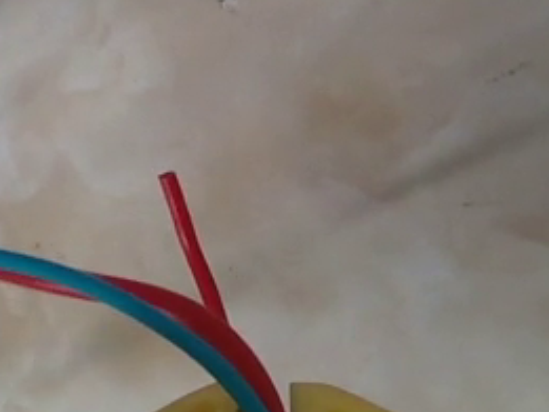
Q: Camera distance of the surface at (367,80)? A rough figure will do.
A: around 0.16 m
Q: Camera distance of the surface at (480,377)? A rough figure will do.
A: around 0.15 m
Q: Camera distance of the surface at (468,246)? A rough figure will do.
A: around 0.15 m
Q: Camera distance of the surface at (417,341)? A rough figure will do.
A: around 0.16 m
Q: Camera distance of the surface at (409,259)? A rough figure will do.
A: around 0.16 m
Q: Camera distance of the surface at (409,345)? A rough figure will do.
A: around 0.16 m
